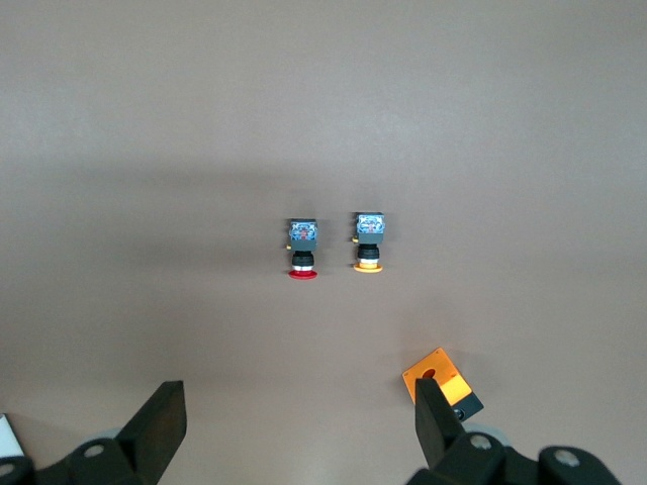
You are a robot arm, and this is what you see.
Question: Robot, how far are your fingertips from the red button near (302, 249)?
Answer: 348 millimeters.

